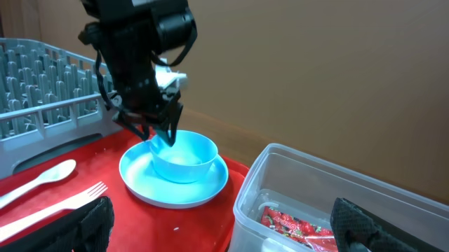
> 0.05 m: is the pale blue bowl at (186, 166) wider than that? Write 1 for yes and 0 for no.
1
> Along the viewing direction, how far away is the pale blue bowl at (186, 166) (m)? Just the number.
0.348
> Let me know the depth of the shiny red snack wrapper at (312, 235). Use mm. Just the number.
319
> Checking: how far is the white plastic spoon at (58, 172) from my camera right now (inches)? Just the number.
13.3
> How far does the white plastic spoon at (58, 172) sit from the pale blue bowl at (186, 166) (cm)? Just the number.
19.1
